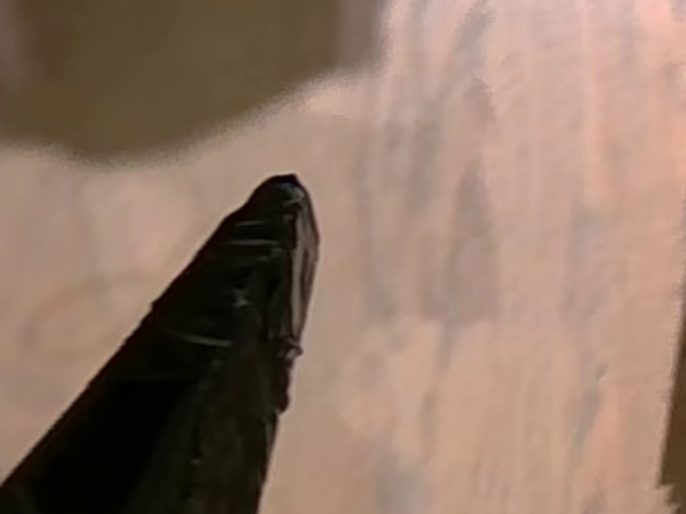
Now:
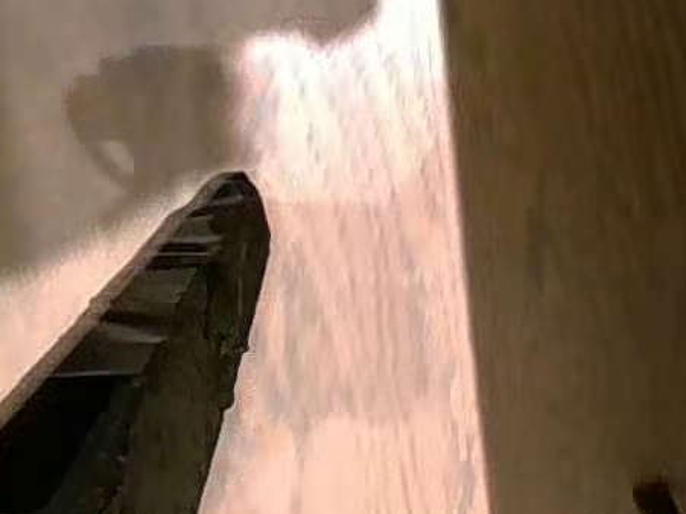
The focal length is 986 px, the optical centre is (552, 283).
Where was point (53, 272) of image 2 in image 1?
[258, 146]
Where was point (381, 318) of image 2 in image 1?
[540, 242]
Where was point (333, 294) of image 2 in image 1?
[502, 212]
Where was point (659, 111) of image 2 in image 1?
out of view
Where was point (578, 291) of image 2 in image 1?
out of view
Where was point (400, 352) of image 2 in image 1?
[552, 276]
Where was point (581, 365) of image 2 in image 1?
out of view
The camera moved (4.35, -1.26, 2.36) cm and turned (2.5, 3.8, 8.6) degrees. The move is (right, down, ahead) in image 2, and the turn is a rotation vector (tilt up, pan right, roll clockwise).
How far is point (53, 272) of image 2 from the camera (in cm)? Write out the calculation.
Same point in image 1: (258, 146)
Lens distortion: small
With the camera's turn undone = (258, 146) rotated by (-2.5, -3.8, -8.6) degrees = (172, 238)
Shift in x = 172 − 53 = 119 px
Pixels from centre = 172 − 552 = -380 px
Depth = (focal length × move right − pixels from centre × move ahead) ÷ shift = (986 × 4.35 − (-380) × 2.36) ÷ 119 = (4289.1 − (-896.8)) ÷ 119 = 5185.9 ÷ 119 = 43.6 cm
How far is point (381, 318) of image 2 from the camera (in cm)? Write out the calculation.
Same point in image 1: (540, 242)
Lens distortion: small
With the camera's turn undone = (540, 242) rotated by (-2.5, -3.8, -8.6) degrees = (472, 292)
Shift in x = 472 − 381 = 91 px
Pixels from centre = 472 − 552 = -80 px
Depth = (focal length × move right − pixels from centre × move ahead) ÷ shift = (986 × 4.35 − (-80) × 2.36) ÷ 91 = (4289.1 − (-188.8)) ÷ 91 = 4477.9 ÷ 91 = 49.2 cm
